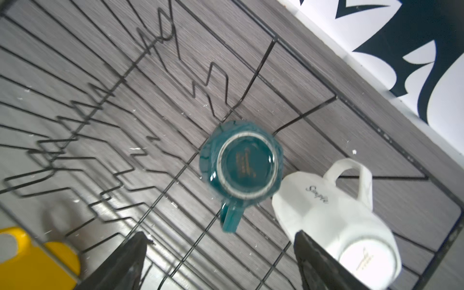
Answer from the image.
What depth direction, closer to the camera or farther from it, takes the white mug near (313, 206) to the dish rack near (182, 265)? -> Farther.
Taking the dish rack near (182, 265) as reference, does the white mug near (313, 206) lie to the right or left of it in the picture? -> Right.
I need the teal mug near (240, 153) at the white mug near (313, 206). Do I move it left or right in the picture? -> Right.
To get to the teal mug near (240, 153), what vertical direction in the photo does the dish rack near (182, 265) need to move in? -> Up.
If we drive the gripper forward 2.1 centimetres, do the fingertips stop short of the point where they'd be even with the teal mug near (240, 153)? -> Yes.
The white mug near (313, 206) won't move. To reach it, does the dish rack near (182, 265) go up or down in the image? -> Up.
